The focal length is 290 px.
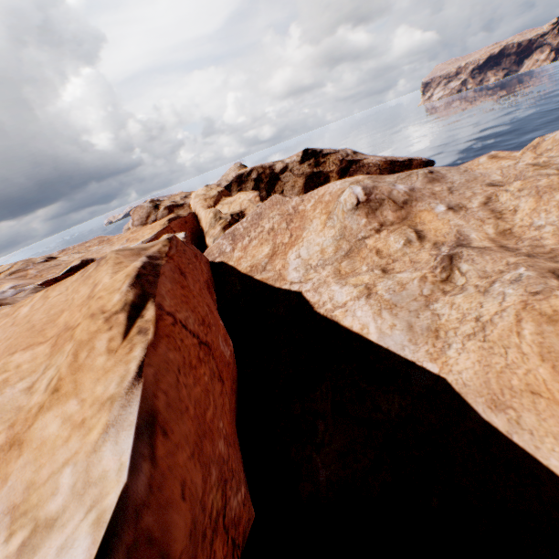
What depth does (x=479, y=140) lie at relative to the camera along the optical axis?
53.7 m

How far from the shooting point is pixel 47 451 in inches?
139

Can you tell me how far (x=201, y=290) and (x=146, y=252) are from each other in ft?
6.12

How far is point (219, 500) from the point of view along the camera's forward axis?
4.75 meters

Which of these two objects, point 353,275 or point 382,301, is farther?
point 353,275

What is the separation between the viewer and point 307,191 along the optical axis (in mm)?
49296

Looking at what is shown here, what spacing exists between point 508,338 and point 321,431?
728 cm

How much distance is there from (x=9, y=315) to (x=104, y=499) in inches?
278

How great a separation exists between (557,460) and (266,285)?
53.5 feet

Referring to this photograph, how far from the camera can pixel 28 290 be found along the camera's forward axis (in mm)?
19992

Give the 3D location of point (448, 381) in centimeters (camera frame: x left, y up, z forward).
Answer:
(-597, -361, 1049)

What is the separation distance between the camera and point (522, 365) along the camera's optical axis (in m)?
9.33

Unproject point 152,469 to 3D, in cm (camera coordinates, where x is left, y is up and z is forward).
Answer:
(135, -202, 309)

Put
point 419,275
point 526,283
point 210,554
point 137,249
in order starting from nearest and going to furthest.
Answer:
point 210,554
point 137,249
point 526,283
point 419,275

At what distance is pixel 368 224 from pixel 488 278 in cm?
772

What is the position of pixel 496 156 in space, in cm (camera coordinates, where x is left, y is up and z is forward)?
(-1436, 816, 1957)

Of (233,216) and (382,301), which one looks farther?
(233,216)

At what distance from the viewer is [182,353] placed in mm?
5227

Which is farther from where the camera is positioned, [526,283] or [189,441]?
[526,283]

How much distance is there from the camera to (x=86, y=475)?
304 cm

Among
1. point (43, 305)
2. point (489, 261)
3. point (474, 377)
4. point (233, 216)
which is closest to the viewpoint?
point (43, 305)

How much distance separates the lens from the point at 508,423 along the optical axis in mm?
9007

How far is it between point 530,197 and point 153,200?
193 feet
